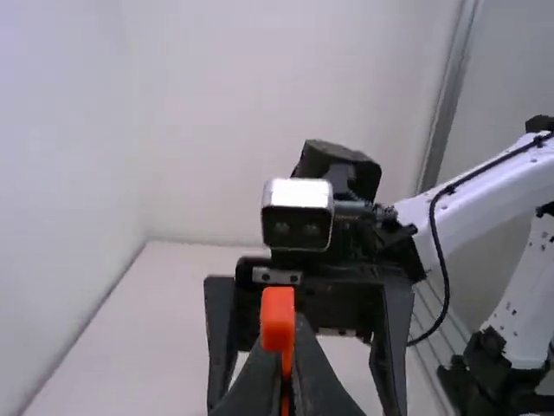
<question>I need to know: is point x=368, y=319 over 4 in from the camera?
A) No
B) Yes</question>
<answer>B</answer>
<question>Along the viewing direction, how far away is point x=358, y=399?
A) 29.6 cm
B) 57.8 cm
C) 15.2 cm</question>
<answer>B</answer>
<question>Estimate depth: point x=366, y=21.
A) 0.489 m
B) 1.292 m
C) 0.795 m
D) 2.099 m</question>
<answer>C</answer>
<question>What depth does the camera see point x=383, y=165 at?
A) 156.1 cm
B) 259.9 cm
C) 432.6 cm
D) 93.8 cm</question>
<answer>D</answer>
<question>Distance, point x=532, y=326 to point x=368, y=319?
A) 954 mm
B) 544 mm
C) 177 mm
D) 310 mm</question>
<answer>D</answer>
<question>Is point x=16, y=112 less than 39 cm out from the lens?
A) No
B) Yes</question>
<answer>A</answer>
